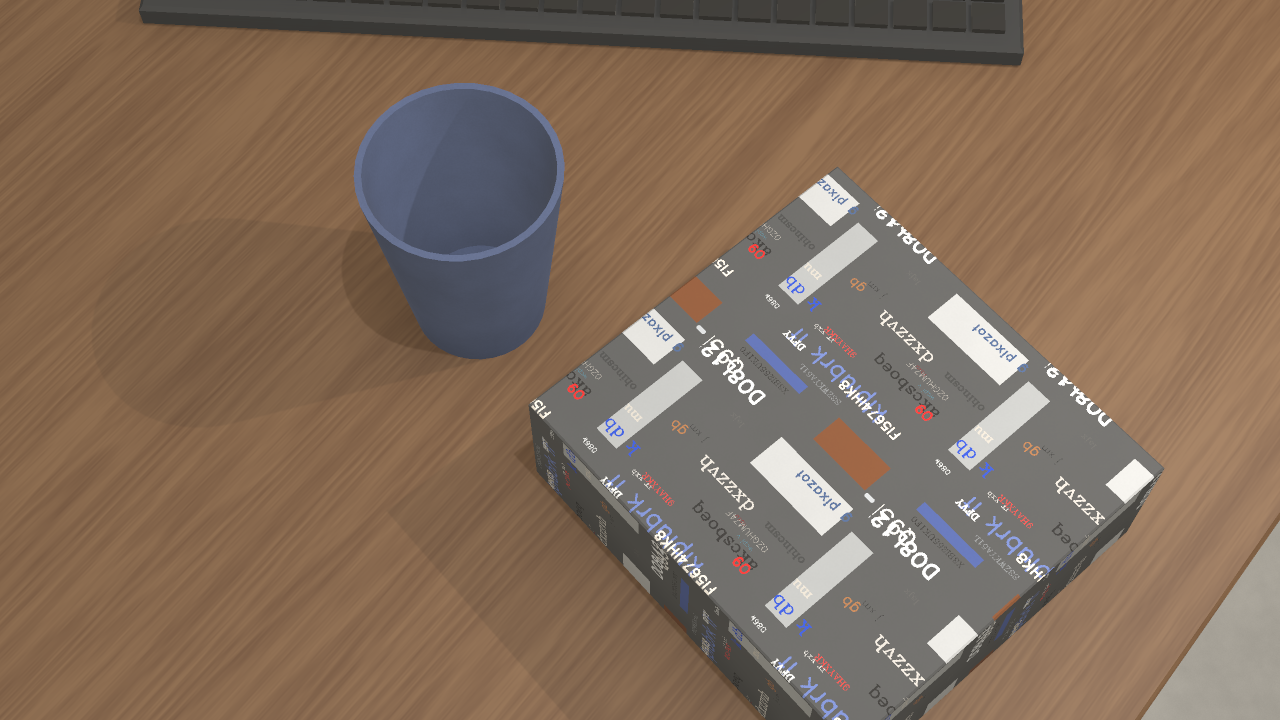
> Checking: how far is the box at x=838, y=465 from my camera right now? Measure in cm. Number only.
77.8
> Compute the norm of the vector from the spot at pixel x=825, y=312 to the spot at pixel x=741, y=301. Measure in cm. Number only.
3.5
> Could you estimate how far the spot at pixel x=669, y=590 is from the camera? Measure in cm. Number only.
79.6
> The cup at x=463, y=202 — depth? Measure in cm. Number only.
87.3
